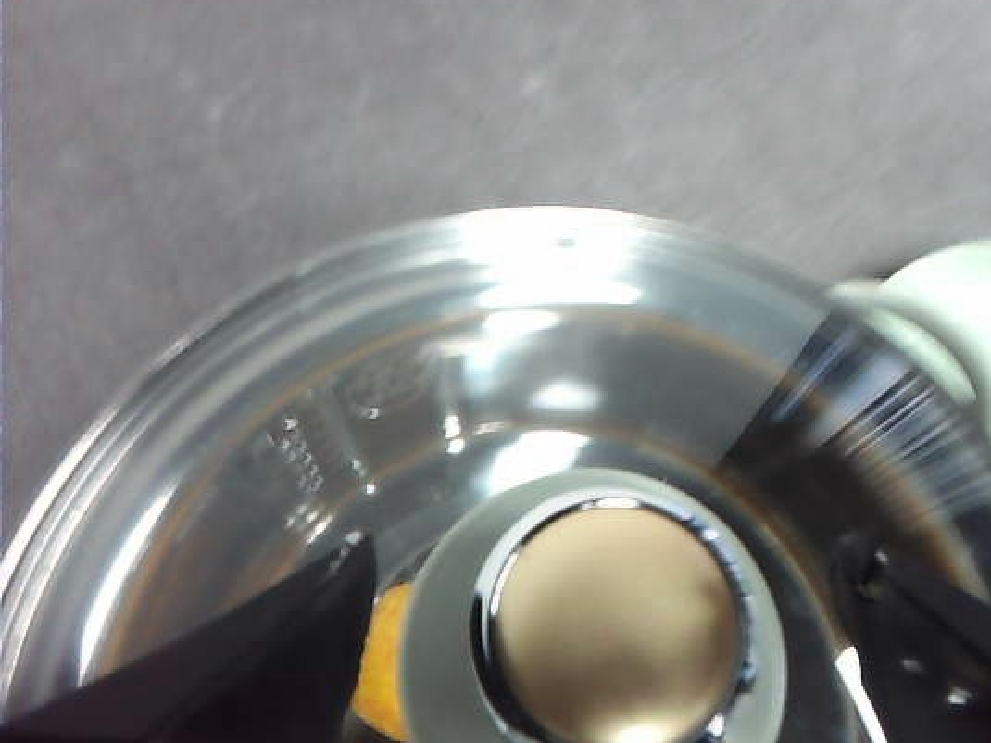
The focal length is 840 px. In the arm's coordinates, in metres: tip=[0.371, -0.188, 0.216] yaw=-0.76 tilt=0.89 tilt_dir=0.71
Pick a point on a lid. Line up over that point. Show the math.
Lid: pixel (562, 375)
Spot straight below the gripper: (602, 570)
Error right in the image ~ -0.002 m
Error up in the image ~ 0.088 m
Image right, in the arm's axes = (cos(yaw), sin(yaw)) = (cos(-0.76), sin(-0.76)) = (0.725, -0.689)
Image up, in the arm's axes = (-sin(yaw), cos(yaw)) = (0.689, 0.725)
Move = error right * image right + error up * image up = -0.002 * (0.725, -0.689) + 0.088 * (0.689, 0.725) = (0.059, 0.065) m
Goal = tip + move = (0.371, -0.188) + (0.059, 0.065) = (0.430, -0.123) m
Length of the move = sqrt(0.059**2 + 0.065**2) = 0.088 m
Lined up already (within 0.02 m)? 0.088 >= 0.02, so no
